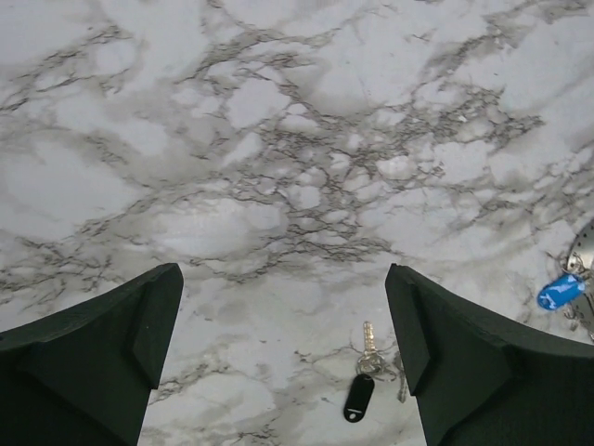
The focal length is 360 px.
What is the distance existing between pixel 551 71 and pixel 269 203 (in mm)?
318

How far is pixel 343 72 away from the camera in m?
0.34

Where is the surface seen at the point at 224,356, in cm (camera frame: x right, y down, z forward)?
(-7.0, 11.8, 33.3)

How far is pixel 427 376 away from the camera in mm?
109

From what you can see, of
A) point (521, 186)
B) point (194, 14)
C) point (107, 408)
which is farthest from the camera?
point (521, 186)

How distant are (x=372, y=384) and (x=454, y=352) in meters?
0.29

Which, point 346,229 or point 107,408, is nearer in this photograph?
point 107,408

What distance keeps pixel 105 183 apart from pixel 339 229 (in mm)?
212

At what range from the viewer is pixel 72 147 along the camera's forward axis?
1.018 ft

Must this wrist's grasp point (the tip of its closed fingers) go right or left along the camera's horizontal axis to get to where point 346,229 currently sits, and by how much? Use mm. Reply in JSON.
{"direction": "right", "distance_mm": 51}

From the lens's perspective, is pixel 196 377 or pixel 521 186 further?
pixel 521 186

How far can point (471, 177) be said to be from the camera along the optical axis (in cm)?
35.9

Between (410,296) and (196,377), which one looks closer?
(410,296)

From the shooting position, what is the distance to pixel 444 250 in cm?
35.7

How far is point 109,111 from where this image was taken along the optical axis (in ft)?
1.03

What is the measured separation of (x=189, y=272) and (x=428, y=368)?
0.26 metres

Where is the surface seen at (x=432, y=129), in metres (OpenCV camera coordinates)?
(0.128, -0.095, 0.352)

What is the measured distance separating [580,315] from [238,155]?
0.39 metres

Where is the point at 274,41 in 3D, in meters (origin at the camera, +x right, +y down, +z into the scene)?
(-0.024, -0.170, 0.330)

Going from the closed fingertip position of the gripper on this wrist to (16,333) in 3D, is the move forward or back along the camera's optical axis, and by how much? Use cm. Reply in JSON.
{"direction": "back", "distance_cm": 7.2}

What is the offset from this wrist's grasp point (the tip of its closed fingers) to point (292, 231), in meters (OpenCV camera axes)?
(0.000, -0.015, 0.188)

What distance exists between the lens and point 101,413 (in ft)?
0.30

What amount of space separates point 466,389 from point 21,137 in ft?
1.22

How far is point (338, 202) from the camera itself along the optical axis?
342 mm

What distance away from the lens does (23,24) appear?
0.30m

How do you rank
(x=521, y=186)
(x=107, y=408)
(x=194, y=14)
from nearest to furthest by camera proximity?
(x=107, y=408)
(x=194, y=14)
(x=521, y=186)

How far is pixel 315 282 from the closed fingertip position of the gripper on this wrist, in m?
0.20
